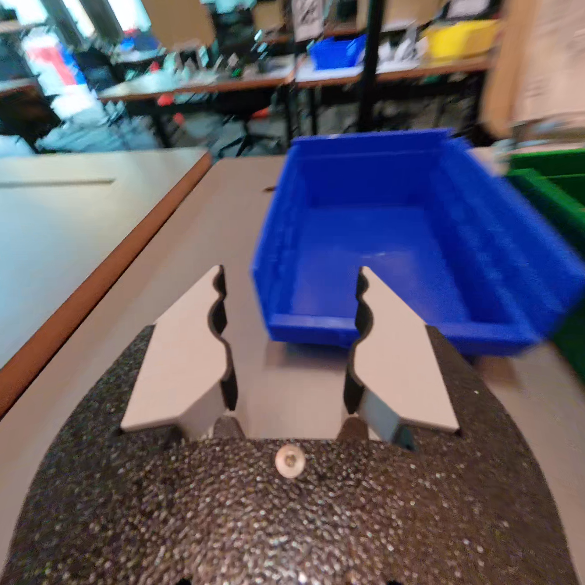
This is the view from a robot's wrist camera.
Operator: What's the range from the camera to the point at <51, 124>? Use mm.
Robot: 2468
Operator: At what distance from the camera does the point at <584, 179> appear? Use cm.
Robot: 26.8
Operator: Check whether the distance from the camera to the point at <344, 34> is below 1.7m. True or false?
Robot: false
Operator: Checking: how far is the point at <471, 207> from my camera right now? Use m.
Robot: 0.260
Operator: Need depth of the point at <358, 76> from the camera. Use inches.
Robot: 48.8
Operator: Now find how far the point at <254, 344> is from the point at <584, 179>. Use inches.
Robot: 15.8
